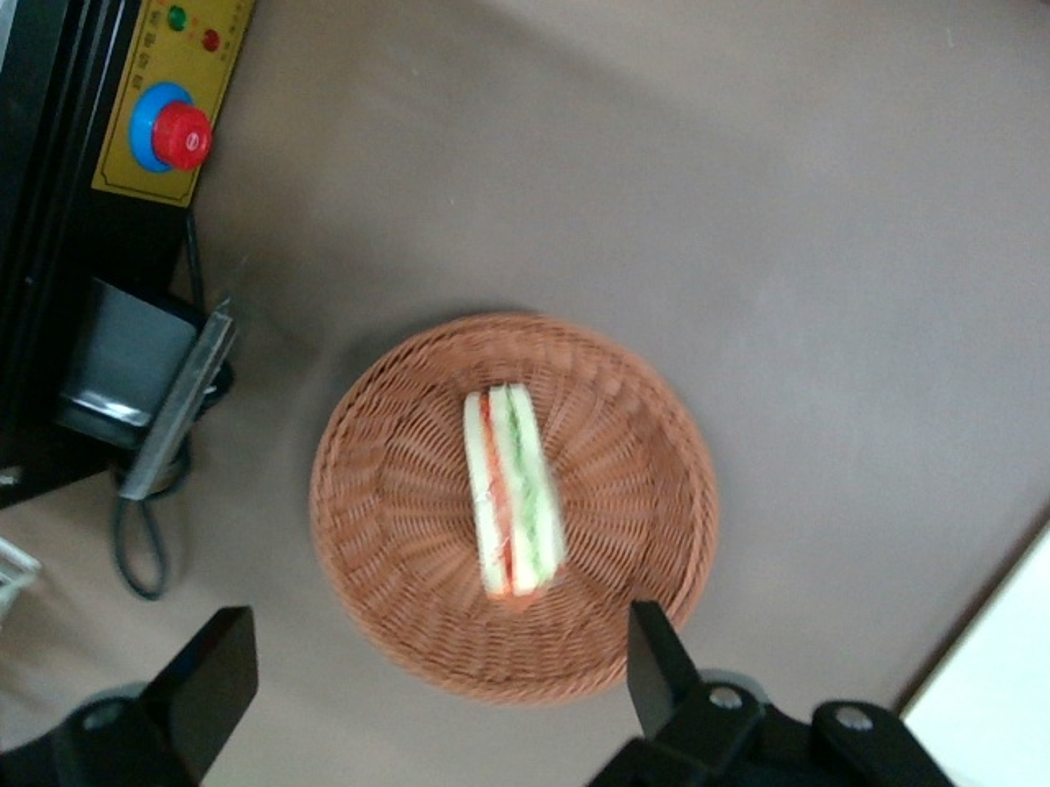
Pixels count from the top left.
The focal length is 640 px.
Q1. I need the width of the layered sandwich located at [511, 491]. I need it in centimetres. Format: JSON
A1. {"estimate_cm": 5.6}

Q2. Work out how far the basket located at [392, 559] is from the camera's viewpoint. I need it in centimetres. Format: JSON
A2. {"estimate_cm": 51.1}

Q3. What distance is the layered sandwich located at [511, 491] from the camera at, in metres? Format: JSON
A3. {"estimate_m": 0.417}

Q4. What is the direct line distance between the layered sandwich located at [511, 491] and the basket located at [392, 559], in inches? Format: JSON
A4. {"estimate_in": 6.0}

